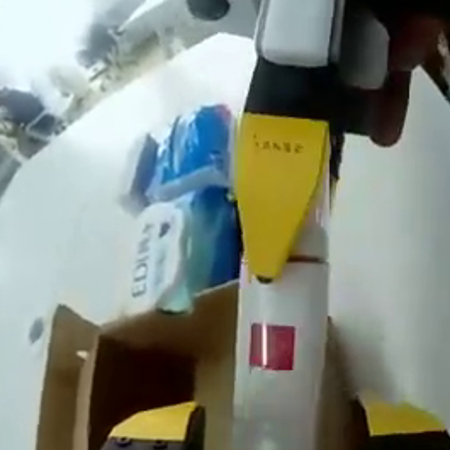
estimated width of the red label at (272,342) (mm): 14
